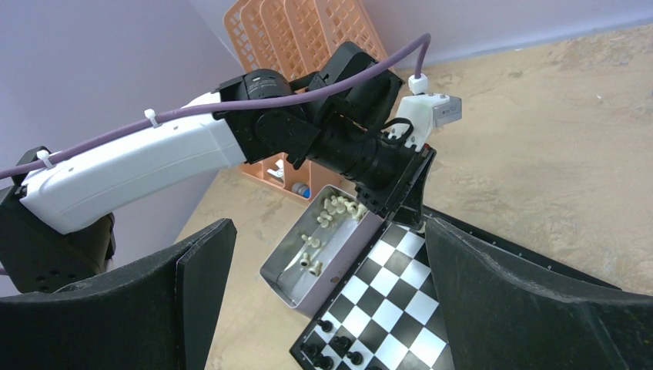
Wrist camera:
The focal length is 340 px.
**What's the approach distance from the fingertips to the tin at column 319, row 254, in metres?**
approximately 0.185 m

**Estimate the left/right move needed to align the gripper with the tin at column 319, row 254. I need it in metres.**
0.020 m left

